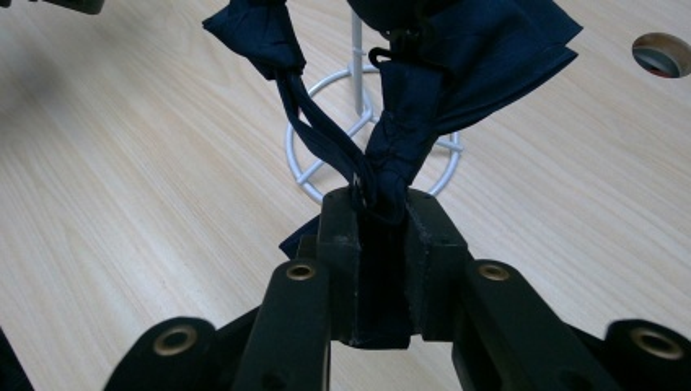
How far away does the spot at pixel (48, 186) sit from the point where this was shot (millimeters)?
283 mm
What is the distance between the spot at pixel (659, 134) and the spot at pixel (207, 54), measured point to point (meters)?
0.385 m
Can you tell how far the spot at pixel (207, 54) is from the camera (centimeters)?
32.9 cm
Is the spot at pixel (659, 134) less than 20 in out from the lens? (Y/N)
Y
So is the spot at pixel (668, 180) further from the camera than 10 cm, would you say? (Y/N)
Y
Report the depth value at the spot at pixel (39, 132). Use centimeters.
30.3 cm
